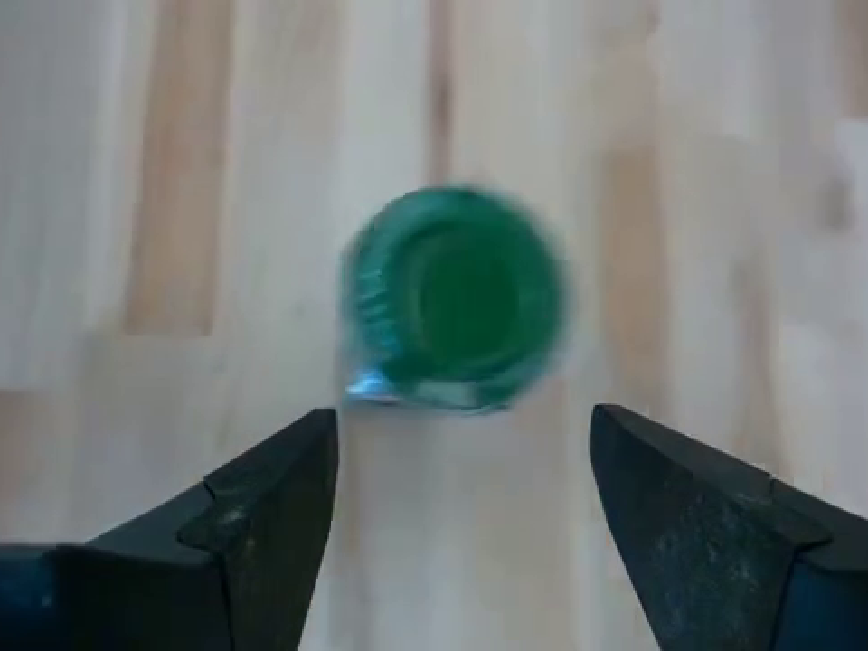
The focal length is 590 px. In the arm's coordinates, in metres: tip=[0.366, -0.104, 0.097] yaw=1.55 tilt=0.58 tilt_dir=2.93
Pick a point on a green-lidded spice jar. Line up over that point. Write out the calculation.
Green-lidded spice jar: at (454, 297)
Where the gripper would land: (401, 446)
Error right in the image ~ -0.002 m
Error up in the image ~ 0.024 m
Image right, in the arm's axes = (cos(yaw), sin(yaw)) = (cos(1.55), sin(1.55)) = (0.021, 1.000)
Image up, in the arm's axes = (-sin(yaw), cos(yaw)) = (-1.000, 0.021)
Move = error right * image right + error up * image up = -0.002 * (0.021, 1.000) + 0.024 * (-1.000, 0.021) = (-0.024, -0.001) m
Target = tip + move = (0.366, -0.104) + (-0.024, -0.001) = (0.342, -0.105) m
Length of the move = sqrt((-0.024)**2 + (-0.001)**2) = 0.024 m
Lined up before moving (within 0.02 m)? 0.024 >= 0.02, so no
